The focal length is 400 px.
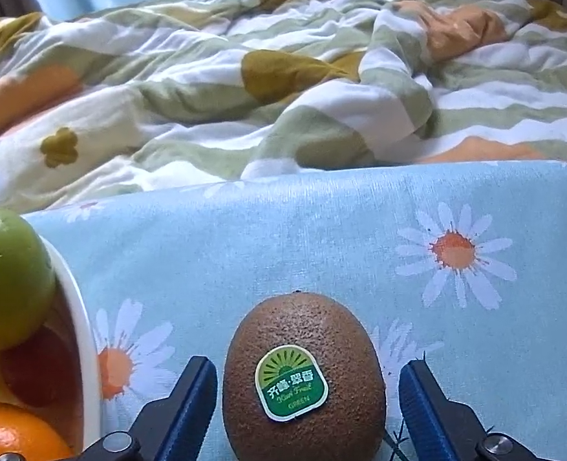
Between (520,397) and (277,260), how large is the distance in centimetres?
11.2

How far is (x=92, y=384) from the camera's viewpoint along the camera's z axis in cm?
10.6

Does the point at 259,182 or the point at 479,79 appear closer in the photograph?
the point at 259,182

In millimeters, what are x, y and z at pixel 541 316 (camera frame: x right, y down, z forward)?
(103, 33, 133)

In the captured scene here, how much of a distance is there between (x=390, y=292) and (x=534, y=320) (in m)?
0.061

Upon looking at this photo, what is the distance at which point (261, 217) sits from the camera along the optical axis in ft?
0.604

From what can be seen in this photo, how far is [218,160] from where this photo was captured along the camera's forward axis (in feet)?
1.560

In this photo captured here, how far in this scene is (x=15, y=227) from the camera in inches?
4.58

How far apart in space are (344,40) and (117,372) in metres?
0.657

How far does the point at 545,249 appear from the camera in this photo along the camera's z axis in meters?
0.152

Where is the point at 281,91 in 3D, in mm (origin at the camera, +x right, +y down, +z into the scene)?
(-4, -195, 537)

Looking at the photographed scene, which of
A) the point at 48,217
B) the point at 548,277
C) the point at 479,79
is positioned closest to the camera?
the point at 548,277

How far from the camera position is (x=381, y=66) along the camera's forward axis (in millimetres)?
470

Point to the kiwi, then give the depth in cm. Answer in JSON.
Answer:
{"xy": [304, 390], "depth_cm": 9.8}

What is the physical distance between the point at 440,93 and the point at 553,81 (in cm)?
23.0

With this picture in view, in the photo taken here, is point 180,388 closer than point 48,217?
Yes

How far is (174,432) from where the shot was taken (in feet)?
0.264

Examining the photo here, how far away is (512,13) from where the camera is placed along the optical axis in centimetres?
65.4
